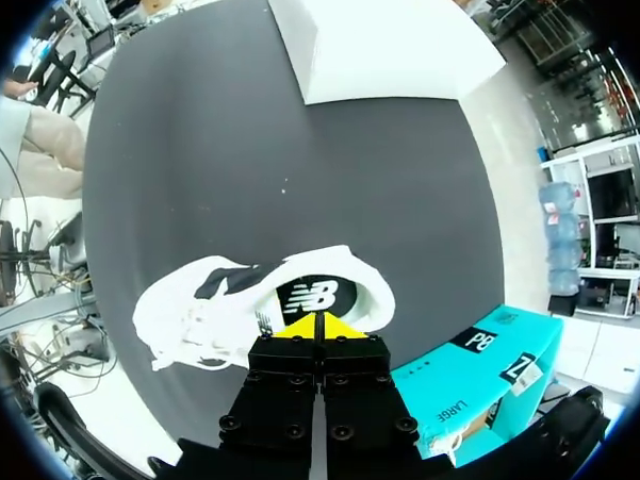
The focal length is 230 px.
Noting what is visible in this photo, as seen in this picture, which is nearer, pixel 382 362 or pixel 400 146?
pixel 382 362

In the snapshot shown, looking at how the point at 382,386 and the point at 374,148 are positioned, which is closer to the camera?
the point at 382,386

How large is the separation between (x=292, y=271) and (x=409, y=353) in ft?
0.794

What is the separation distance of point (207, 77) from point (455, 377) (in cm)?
55.8

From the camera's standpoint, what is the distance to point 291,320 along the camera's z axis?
22.7 cm

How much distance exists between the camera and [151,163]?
23.8cm

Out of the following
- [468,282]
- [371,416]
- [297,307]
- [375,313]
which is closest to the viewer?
[371,416]

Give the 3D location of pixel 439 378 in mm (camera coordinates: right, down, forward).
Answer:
(159, 187, 229)

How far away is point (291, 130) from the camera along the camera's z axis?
26.8cm

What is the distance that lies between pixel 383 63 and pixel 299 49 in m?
0.104

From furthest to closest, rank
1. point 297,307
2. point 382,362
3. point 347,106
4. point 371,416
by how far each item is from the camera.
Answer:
1. point 347,106
2. point 297,307
3. point 382,362
4. point 371,416

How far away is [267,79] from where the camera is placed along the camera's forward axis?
0.263 meters

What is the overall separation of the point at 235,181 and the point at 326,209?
0.384 feet

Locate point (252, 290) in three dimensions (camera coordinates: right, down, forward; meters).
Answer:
(-0.054, 0.040, 0.172)

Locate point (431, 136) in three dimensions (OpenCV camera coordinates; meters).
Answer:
(0.178, -0.164, 0.301)

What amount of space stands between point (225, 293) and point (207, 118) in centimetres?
23.6

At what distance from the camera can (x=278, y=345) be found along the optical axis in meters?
0.082

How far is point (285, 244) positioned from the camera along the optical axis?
10.46 inches

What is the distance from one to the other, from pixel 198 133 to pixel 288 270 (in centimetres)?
22.8

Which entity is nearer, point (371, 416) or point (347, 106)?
point (371, 416)

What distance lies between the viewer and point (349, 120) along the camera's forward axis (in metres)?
0.280

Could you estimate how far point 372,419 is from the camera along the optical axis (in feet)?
0.167

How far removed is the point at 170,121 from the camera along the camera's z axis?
0.792 ft
